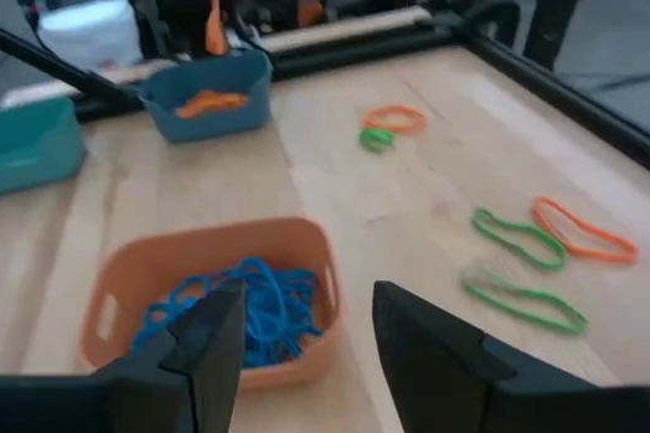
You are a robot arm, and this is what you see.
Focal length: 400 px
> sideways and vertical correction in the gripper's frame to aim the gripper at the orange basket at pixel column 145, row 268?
Left by 10.6 cm, down by 7.8 cm.
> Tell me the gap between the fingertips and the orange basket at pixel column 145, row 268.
Around 21.4 cm.
